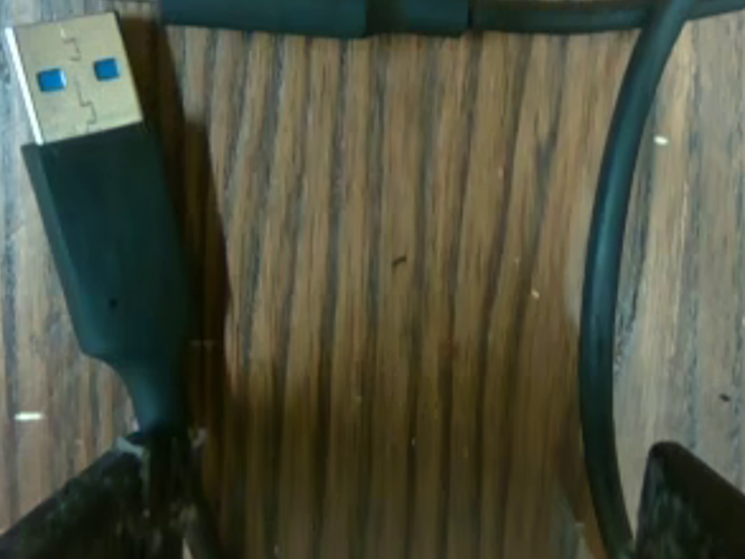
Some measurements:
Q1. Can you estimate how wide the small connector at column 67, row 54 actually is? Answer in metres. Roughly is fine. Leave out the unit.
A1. 0.01

